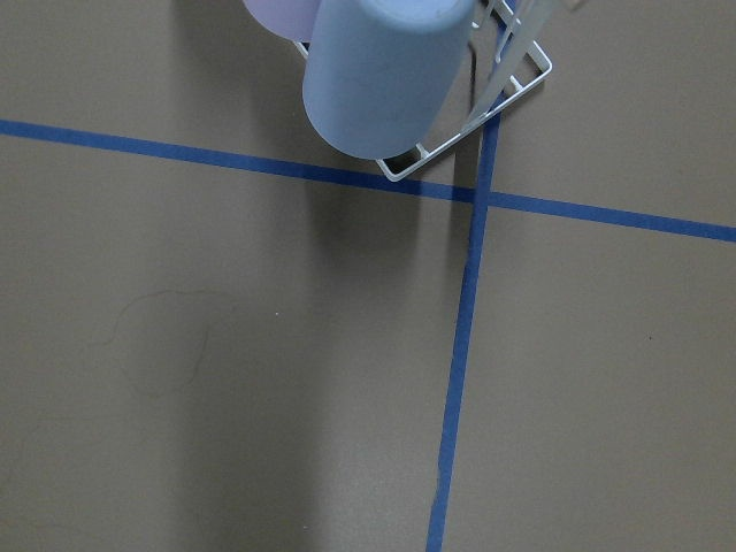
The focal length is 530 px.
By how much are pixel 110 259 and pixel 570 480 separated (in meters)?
0.340

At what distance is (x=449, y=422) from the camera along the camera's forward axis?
0.353 m

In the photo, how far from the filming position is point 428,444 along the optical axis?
35.2 centimetres

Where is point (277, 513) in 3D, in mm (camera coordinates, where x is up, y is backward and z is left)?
(-157, -348, 59)

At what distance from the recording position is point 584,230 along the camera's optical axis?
0.360m

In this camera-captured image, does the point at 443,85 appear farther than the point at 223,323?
No

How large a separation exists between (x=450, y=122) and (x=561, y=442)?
8.96 inches

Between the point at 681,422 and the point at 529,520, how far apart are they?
0.399 ft

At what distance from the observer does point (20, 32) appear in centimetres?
36.1

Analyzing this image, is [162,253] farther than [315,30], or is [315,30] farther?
[162,253]

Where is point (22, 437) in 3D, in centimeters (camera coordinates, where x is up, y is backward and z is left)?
(-10.7, -34.7, 22.7)

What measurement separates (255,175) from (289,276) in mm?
72

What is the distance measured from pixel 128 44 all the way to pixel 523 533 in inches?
16.68

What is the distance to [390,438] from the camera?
35.2cm

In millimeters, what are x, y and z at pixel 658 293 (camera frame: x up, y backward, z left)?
(-13, -359, -197)

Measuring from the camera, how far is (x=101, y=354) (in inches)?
13.81

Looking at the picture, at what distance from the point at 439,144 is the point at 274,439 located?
0.227 metres

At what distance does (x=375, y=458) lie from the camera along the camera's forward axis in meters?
0.351

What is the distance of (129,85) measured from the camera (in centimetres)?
36.1

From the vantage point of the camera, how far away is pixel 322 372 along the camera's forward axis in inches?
13.90

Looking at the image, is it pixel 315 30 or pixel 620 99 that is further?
pixel 620 99
